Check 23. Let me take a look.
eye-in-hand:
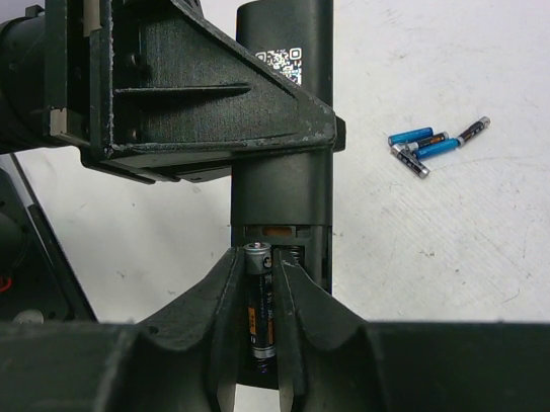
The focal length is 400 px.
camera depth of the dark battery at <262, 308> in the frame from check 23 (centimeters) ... 14
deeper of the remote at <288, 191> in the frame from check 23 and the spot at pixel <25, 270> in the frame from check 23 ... spot at pixel <25, 270> in the frame from check 23
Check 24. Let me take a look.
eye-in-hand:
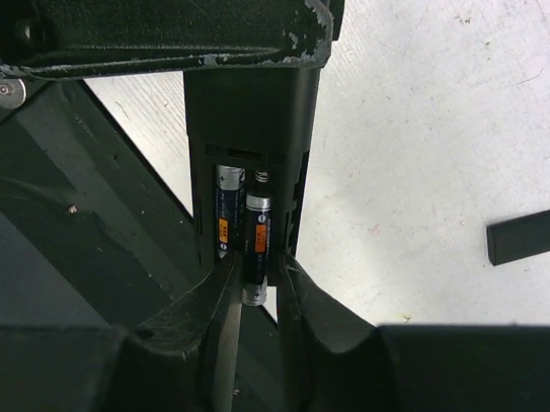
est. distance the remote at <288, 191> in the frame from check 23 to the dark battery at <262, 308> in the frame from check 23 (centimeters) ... 4
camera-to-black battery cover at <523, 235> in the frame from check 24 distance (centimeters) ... 35
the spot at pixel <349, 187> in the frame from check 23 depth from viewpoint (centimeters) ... 38
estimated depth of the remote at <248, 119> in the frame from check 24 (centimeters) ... 12
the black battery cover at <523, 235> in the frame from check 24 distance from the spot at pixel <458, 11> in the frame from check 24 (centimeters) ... 20
